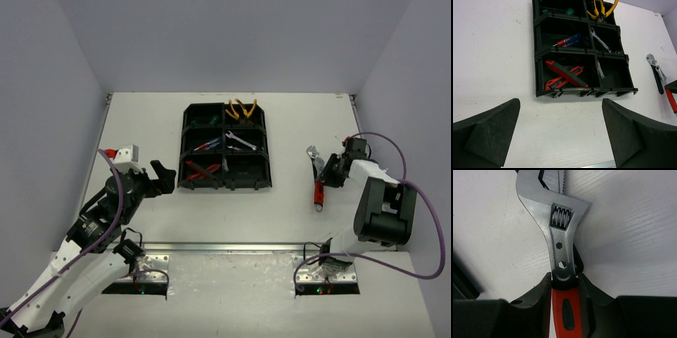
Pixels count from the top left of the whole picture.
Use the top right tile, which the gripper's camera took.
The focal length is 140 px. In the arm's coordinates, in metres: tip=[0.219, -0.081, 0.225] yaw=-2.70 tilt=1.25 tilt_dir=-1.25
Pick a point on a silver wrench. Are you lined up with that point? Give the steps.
Silver wrench: at (601, 41)
Where the gripper would land if it went straight down: (535, 121)
Error right in the picture ≈ 0.212 m
Error up in the picture ≈ 0.282 m
Picture right, in the arm's axes = (cos(yaw), sin(yaw)) = (cos(-2.70), sin(-2.70)) = (-0.904, -0.427)
Picture up, in the arm's axes = (-sin(yaw), cos(yaw)) = (0.427, -0.904)
Move = error right × picture right + error up × picture up = 0.212 × (-0.904, -0.427) + 0.282 × (0.427, -0.904) = (-0.071, -0.345) m
Target = tip + move = (0.219, -0.081) + (-0.071, -0.345) = (0.148, -0.426) m
Length of the move = √((-0.071)² + (-0.345)²) = 0.352 m
Lined up (within 0.02 m)? 0.352 ≥ 0.02, so no
